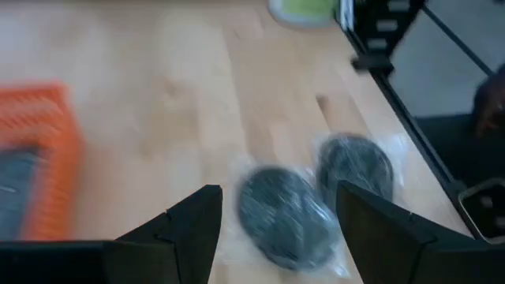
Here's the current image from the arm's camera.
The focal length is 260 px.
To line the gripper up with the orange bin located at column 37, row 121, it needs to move 211 mm left.
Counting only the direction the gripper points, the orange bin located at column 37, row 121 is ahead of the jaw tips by 129 mm.
